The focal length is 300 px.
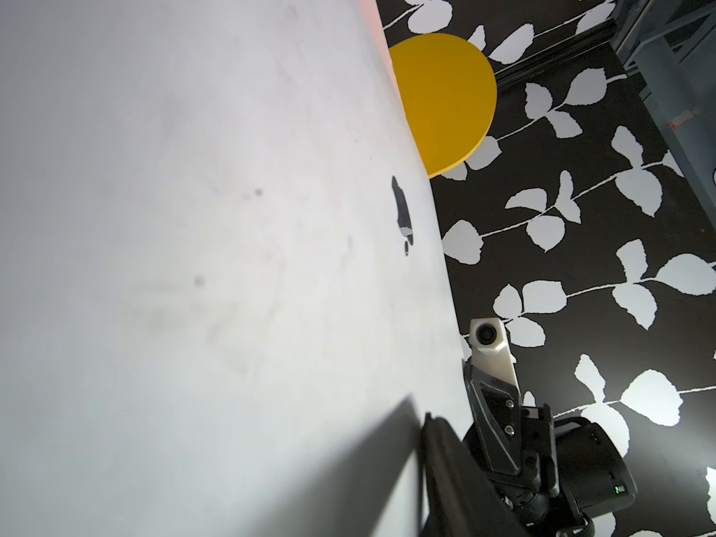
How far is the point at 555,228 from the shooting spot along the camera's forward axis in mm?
666

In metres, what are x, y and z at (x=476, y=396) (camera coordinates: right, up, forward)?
(0.087, -0.087, 0.219)

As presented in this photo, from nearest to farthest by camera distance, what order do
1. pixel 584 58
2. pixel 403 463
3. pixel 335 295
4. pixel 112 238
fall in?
pixel 112 238
pixel 335 295
pixel 403 463
pixel 584 58

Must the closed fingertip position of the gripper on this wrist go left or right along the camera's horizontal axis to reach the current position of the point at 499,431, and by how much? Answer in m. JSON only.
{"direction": "right", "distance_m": 0.103}

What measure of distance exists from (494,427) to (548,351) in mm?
532

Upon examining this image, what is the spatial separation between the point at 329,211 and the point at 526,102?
2.801 ft

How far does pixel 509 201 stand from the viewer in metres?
0.70

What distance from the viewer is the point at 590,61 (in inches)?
26.68

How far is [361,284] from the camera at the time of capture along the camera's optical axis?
79mm

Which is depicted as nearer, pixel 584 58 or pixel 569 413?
pixel 569 413

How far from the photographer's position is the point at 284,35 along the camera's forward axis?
0.225ft

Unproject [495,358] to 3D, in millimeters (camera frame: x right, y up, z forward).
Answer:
(138, -84, 300)

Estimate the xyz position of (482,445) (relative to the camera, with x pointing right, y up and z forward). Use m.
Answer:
(0.093, -0.124, 0.225)

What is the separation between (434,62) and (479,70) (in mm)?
64

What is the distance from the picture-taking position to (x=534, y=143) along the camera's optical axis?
0.70 metres

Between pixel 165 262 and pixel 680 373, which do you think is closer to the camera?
pixel 165 262

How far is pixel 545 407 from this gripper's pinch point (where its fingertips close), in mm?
233

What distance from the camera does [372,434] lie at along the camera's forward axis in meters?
0.08

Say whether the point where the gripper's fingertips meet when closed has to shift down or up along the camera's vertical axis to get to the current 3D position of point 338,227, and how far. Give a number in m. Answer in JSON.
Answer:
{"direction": "up", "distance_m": 0.057}

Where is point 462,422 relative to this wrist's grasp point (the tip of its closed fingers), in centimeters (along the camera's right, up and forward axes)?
(6.3, -4.4, 9.5)

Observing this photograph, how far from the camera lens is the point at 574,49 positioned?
67.7 centimetres

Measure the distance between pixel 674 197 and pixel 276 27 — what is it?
86.9 centimetres

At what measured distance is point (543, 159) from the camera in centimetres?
68.8

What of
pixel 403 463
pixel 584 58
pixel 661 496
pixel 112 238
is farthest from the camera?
pixel 584 58

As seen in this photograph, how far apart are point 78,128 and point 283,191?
2.7 cm

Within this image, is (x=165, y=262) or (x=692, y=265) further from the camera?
(x=692, y=265)
